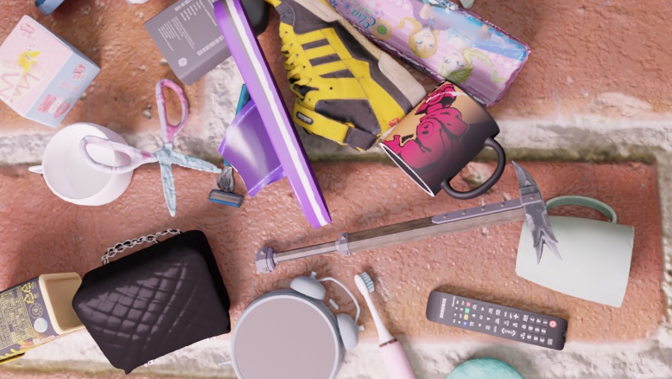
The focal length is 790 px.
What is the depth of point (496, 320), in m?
0.842
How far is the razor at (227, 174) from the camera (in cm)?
92.3
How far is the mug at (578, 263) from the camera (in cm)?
82.3
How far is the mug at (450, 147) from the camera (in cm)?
84.5
